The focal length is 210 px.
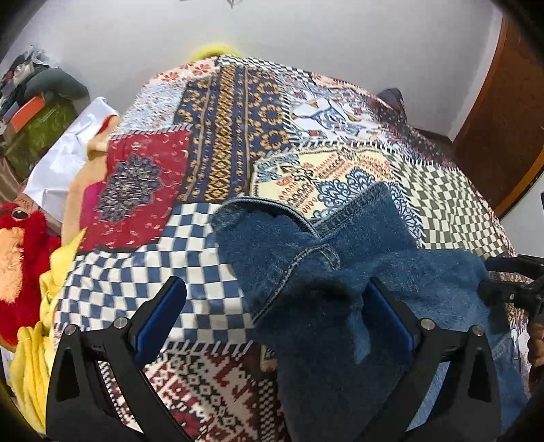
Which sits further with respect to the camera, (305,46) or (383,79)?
(383,79)

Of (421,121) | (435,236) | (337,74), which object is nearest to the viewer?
(435,236)

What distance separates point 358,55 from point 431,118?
963 mm

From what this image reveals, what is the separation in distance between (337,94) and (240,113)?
264 millimetres

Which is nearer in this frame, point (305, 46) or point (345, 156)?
point (345, 156)

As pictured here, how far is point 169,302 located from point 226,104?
323 mm

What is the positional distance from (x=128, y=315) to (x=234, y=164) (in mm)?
216

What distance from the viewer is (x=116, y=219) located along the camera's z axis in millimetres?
217

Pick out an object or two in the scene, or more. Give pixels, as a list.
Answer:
- jeans (341, 290)

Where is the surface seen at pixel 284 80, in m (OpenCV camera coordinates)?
(0.026, -0.296, 0.372)

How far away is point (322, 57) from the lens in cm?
92.5

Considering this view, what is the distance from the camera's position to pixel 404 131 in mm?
355

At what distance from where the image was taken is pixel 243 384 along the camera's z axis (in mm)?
129

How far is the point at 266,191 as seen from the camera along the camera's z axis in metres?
0.20

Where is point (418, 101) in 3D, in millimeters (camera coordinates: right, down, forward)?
(1163, -943, 1162)

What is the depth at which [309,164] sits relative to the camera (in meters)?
0.23

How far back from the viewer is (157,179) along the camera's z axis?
0.25 meters

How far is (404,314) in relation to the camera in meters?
0.07
